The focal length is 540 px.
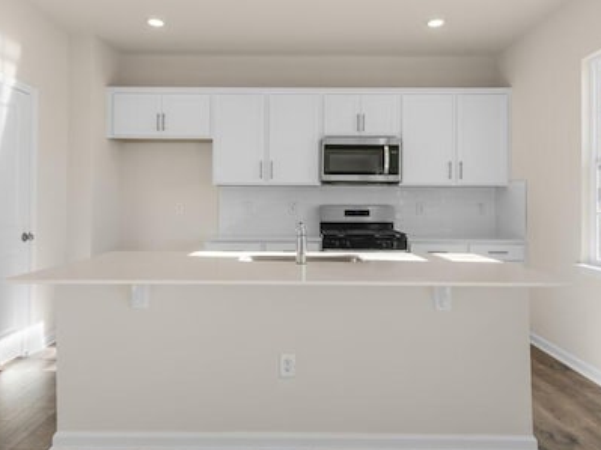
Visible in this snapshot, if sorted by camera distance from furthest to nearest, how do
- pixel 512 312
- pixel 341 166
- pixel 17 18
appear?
pixel 341 166, pixel 17 18, pixel 512 312

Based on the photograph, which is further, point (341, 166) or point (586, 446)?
point (341, 166)

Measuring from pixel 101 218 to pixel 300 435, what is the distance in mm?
3032

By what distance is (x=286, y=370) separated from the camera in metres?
2.48

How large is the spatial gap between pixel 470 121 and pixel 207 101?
241 cm

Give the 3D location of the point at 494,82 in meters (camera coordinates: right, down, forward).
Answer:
(1.88, -1.39, 5.22)

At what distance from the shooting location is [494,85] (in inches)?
205

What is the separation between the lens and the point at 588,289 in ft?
11.7

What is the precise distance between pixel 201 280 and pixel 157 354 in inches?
24.7

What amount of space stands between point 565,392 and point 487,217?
2253mm

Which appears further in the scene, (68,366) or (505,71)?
(505,71)

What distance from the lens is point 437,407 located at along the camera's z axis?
97.2 inches

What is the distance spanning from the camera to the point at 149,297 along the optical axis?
2466 mm

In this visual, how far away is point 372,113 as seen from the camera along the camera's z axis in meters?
4.90

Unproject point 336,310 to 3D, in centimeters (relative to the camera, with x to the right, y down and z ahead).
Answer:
(17, 40, 248)

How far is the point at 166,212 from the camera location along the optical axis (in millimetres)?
5213

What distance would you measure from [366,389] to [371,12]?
2850mm

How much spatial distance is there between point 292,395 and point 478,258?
50.6 inches

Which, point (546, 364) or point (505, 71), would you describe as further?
point (505, 71)

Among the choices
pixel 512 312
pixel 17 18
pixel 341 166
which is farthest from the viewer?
pixel 341 166

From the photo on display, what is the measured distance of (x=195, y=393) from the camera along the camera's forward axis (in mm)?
2475

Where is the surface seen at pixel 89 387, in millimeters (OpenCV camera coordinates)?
(-970, 747, 2464)

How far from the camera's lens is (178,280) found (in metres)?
2.09
